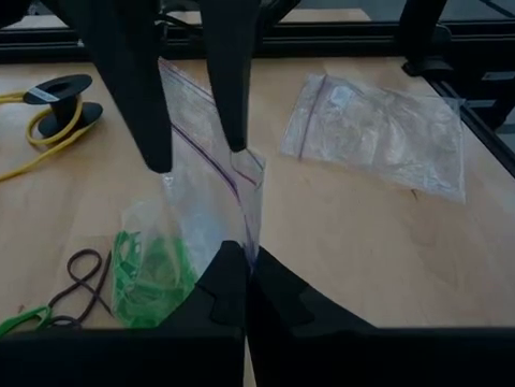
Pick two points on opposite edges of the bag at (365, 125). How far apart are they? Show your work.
Actual size ~ 16.3 cm
Edge pixels: (295, 107), (462, 152)
Size in pixels = sqrt((462 - 295)**2 + (152 - 107)**2) = 173 px
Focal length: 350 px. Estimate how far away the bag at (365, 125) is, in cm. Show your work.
Depth = focal length * actual size / size in pixels = 350 * 16.3 / 173 = 33.0 cm
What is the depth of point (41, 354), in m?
0.04
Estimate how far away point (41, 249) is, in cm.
25.4
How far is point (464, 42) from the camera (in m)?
0.44
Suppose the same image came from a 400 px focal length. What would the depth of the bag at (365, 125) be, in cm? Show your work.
Depth = focal length * actual size / size in pixels = 400 * 16.3 / 173 = 37.7 cm
